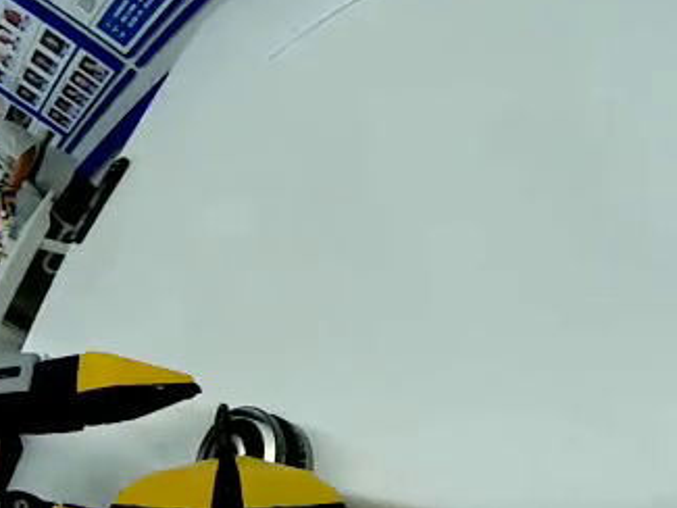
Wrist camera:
Identify whichever of pixel column 409, row 169 and pixel column 259, row 200 lies farther from the camera. pixel column 259, row 200
Compared with pixel column 86, row 454, is pixel column 161, row 282 closer to the camera? (Y/N) N
Pixel column 40, row 7 nearer to the lens than pixel column 575, row 288? (Y/N) N
Tell me the distance between the camera and pixel column 326, row 140. Give it in m. ~0.254 metres
Length of the straight line joining pixel column 259, row 200 and pixel column 40, row 7 in m? ~2.960 metres
Straight-line distance, pixel column 326, row 140 to pixel column 575, row 288 in m? ~0.175 metres
